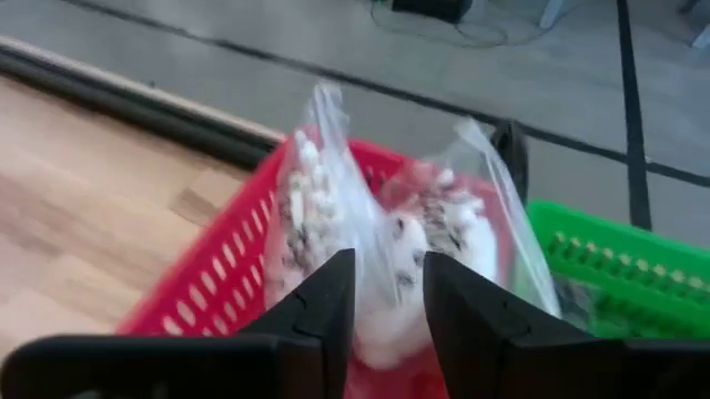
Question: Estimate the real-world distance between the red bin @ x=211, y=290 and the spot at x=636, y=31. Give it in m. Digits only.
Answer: 3.24

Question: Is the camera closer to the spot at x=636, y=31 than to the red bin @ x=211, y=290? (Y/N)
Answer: N

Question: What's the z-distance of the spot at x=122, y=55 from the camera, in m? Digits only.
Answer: 2.00

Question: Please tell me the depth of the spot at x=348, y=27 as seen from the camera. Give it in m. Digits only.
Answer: 2.35

